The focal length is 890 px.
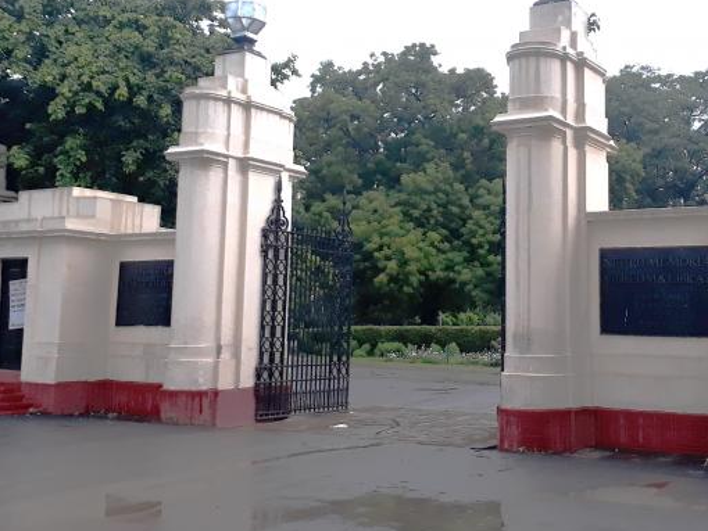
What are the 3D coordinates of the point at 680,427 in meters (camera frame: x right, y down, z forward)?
(3.87, 1.93, 10.38)

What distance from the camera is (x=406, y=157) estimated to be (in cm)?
3424

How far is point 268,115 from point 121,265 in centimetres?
365

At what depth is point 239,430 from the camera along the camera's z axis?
13357mm

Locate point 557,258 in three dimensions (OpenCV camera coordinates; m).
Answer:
(2.55, -0.08, 11.04)

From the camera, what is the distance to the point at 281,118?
599 inches

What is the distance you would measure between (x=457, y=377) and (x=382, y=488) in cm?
1542

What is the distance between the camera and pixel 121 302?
1572 centimetres

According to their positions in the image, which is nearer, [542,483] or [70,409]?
[542,483]

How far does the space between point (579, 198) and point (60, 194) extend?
9.10 meters

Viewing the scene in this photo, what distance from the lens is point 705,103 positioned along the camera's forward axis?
39.7 metres

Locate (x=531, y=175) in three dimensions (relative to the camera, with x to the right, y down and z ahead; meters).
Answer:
(2.24, -1.14, 11.15)

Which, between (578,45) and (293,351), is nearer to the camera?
(578,45)

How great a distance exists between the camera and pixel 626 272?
10.9 m

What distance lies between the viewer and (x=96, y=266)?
15.8 m

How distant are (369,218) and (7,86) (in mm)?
13355

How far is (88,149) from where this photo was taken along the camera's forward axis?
59.8ft

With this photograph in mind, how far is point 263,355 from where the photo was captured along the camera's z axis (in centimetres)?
1451

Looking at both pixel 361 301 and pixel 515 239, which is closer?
pixel 515 239

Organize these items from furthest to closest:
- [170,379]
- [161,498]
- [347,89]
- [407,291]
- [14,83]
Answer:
[347,89]
[407,291]
[14,83]
[170,379]
[161,498]

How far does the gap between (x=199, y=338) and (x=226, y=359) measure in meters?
0.54

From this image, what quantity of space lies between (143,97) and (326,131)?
717 inches

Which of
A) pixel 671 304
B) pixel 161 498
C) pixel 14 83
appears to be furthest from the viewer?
pixel 14 83
